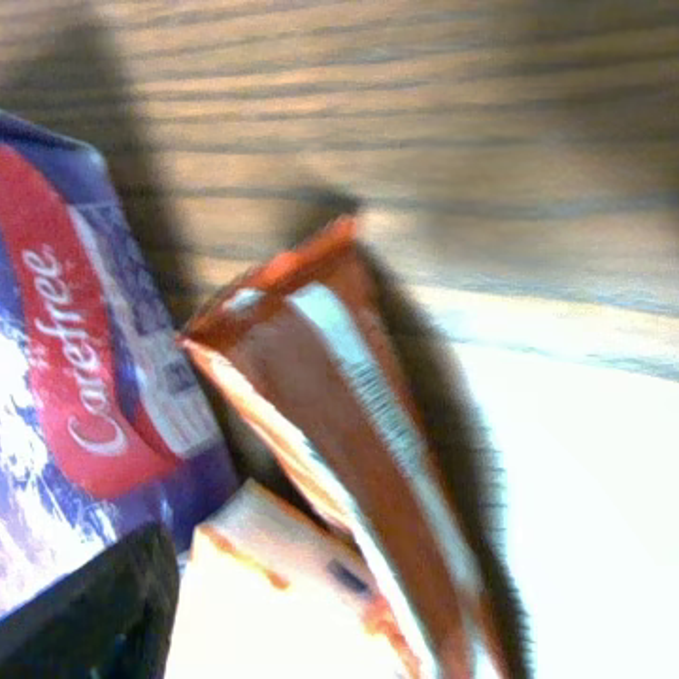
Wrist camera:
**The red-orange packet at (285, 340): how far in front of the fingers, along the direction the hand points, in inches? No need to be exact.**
2

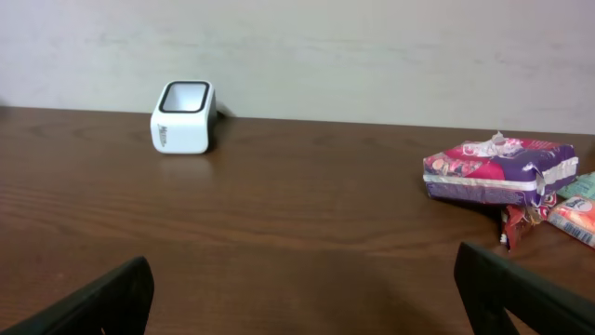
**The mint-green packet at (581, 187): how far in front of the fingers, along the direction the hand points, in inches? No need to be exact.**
10

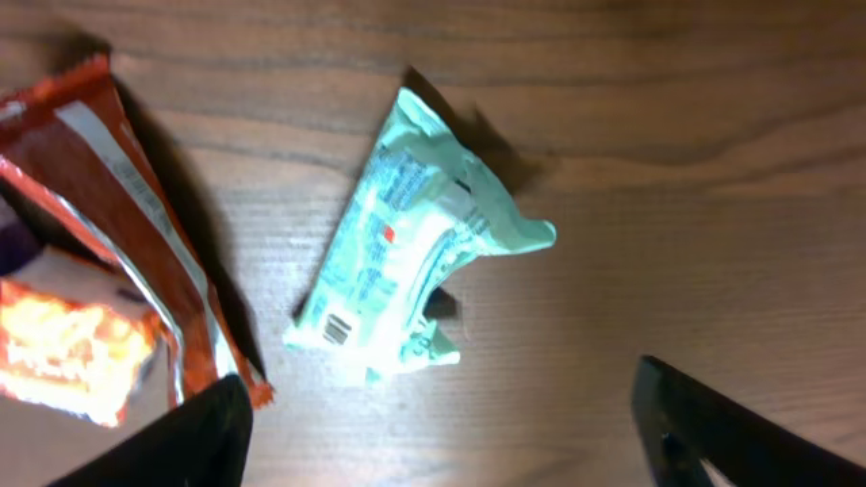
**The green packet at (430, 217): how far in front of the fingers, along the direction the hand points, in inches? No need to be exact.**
3

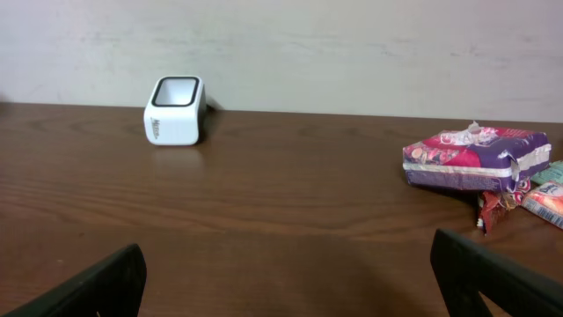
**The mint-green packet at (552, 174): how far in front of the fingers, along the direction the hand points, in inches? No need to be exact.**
10

